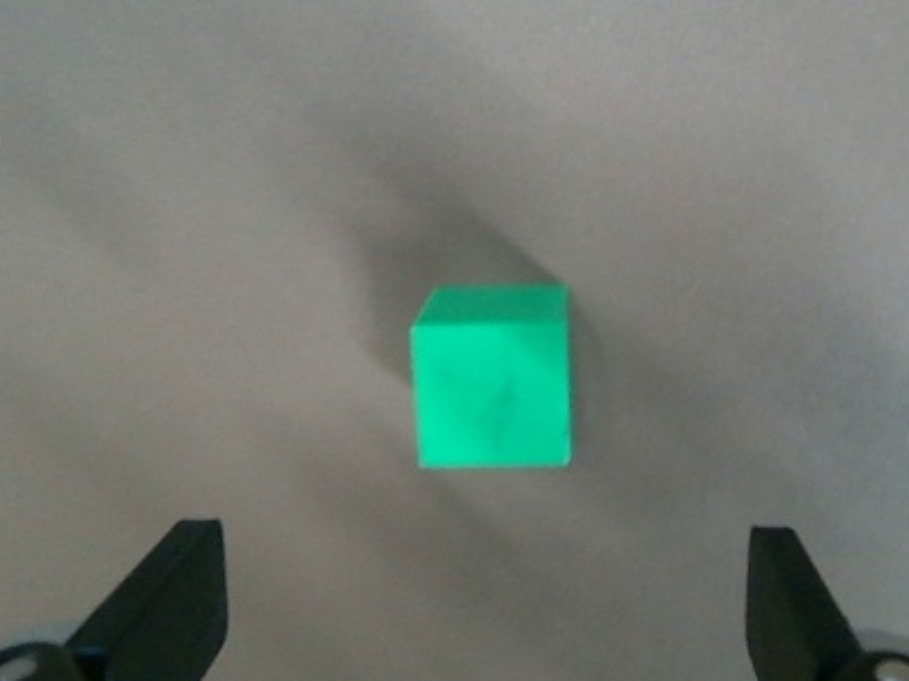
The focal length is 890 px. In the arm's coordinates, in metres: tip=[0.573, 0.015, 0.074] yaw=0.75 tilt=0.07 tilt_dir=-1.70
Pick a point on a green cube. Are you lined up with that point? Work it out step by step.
Green cube: at (494, 381)
Going straight down, the gripper lands at: (518, 450)
Offset right in the image ≈ 0.000 m
Offset up in the image ≈ 0.032 m
Image right, in the arm's axes = (cos(yaw), sin(yaw)) = (cos(0.75), sin(0.75)) = (0.732, 0.682)
Image up, in the arm's axes = (-sin(yaw), cos(yaw)) = (-0.682, 0.732)
Move = offset right × image right + offset up × image up = 0.000 × (0.732, 0.682) + 0.032 × (-0.682, 0.732) = (-0.022, 0.023) m
New position = tip + move = (0.573, 0.015) + (-0.022, 0.023) = (0.551, 0.038) m
Distance to move = √((-0.022)² + 0.023²) = 0.032 m
Lined up (within 0.02 m)? 0.032 ≥ 0.02, so no
